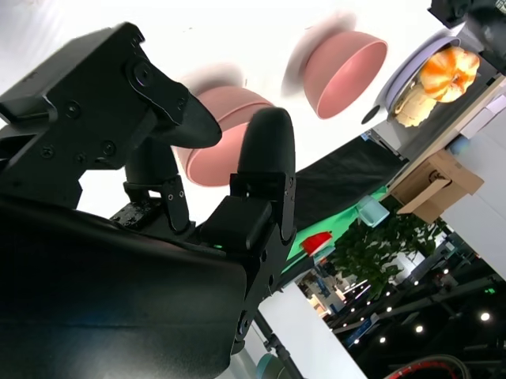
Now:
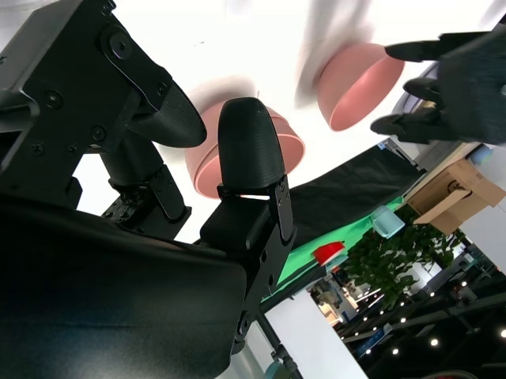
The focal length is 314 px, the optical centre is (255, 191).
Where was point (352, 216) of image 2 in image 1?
[338, 206]
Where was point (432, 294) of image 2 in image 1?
[416, 283]
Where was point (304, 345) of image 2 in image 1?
[295, 337]
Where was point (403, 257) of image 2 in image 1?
[388, 247]
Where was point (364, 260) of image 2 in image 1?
[351, 252]
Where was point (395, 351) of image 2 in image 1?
[382, 340]
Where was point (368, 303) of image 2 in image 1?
[354, 294]
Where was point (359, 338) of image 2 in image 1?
[347, 329]
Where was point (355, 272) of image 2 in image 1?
[342, 264]
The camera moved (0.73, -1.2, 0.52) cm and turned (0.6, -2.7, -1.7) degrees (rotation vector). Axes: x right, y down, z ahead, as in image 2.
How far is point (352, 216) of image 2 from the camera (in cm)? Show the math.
Match in image 1: (338, 206)
Lens distortion: small
Without the rotation = (338, 206) rotated by (-0.6, 2.7, 1.7) degrees = (354, 212)
Disparity in y = 212 - 216 = -4 px, too small to triangulate
Depth by eye ≈ 93.5 cm
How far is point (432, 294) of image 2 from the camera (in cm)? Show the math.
Match in image 1: (416, 283)
Lens distortion: small
Without the rotation = (416, 283) rotated by (-0.6, 2.7, 1.7) degrees = (433, 294)
Disparity in x = 433 - 432 = 1 px, too small to triangulate
Depth by eye ≈ 468.0 cm
